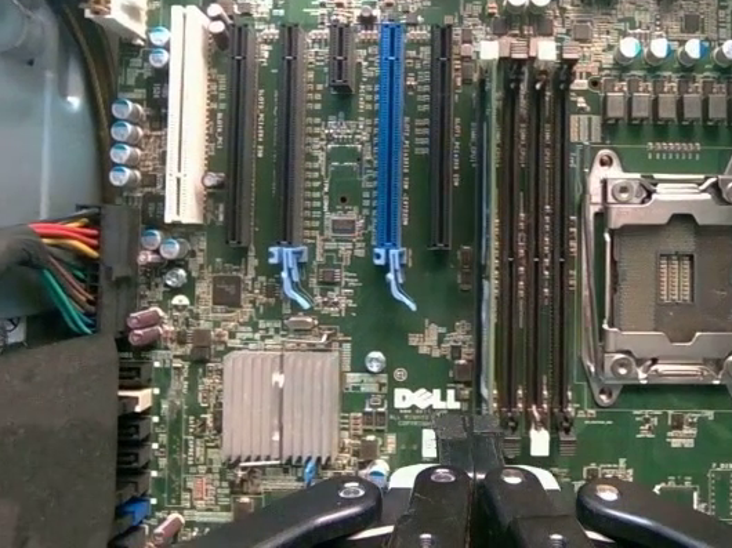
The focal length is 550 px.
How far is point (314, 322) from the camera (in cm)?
22.3
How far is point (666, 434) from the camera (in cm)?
22.1
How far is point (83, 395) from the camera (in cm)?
18.1
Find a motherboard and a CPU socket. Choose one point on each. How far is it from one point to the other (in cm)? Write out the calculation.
Motherboard: at (572, 231), depth ≈ 22.3 cm
CPU socket: at (680, 289), depth ≈ 22.3 cm
Offset across the image ≈ 5.0 cm
Depth offset = 22.3 − 22.3 = 0.0 cm
Total distance = √(offset across the image² + depth offset²) = √(5.0² + 0.0²) = 5.0 cm
